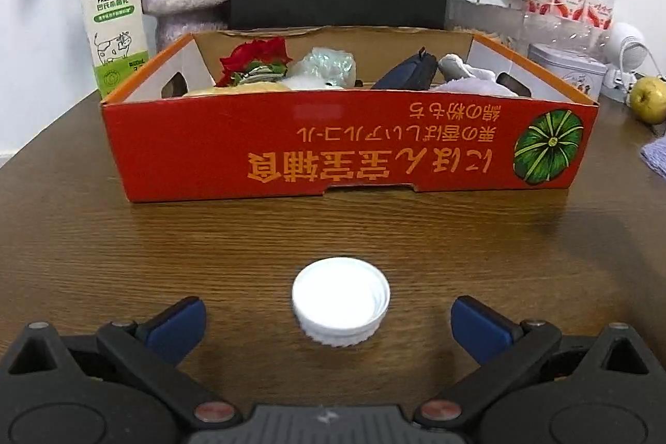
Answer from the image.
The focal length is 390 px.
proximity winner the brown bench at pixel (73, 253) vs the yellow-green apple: brown bench
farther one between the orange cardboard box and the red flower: red flower
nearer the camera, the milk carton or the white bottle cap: white bottle cap
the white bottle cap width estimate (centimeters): 4.0
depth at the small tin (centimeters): 39.8
